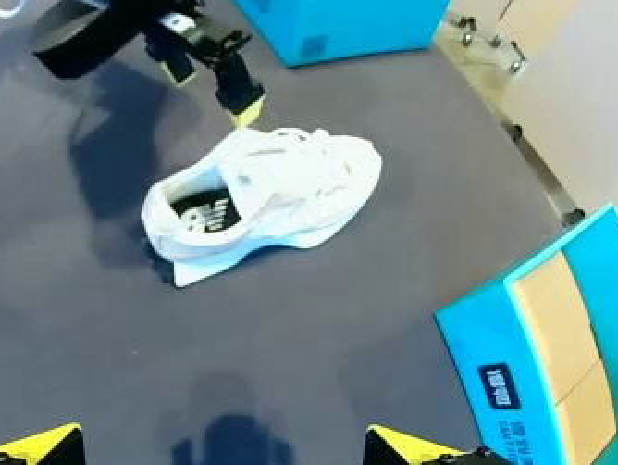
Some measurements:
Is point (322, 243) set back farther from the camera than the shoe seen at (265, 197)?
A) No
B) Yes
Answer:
B) Yes
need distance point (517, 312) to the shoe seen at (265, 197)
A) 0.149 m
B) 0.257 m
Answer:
B) 0.257 m
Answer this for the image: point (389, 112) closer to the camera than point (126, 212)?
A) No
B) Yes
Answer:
A) No
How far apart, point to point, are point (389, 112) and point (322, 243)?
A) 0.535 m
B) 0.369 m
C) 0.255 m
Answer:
C) 0.255 m
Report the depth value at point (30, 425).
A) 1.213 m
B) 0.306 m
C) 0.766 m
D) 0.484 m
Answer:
B) 0.306 m
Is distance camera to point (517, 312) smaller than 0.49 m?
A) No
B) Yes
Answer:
B) Yes
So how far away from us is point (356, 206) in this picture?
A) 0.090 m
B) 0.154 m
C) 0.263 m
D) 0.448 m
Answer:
D) 0.448 m
